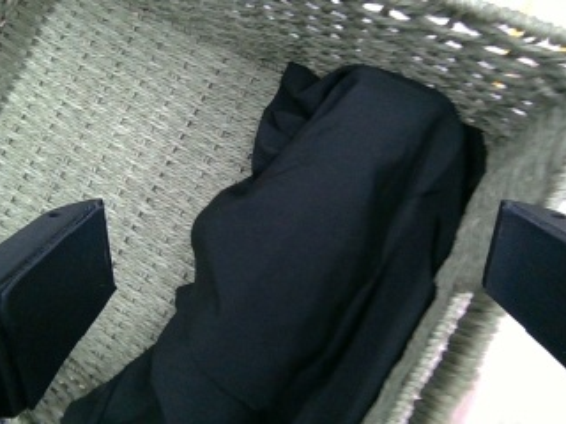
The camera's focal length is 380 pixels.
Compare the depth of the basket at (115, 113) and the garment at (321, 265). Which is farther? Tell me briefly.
That's the basket.
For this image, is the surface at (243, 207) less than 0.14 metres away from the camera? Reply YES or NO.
NO
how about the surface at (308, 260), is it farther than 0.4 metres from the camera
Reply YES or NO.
NO
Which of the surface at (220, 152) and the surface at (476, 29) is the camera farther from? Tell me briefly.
the surface at (220, 152)
